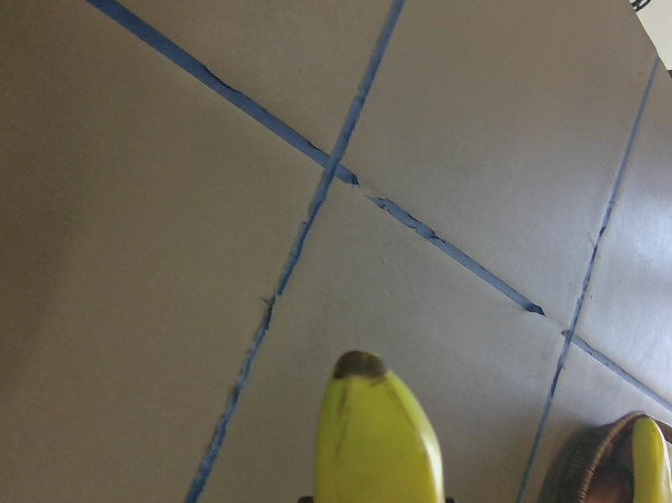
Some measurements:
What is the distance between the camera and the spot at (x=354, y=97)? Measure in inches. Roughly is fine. About 15 inches.
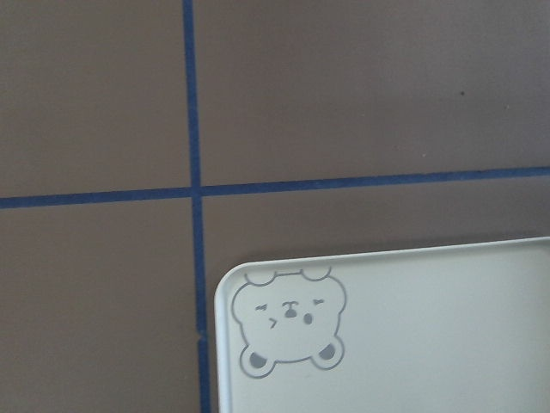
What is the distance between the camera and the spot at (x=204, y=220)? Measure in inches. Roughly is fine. About 15 inches.
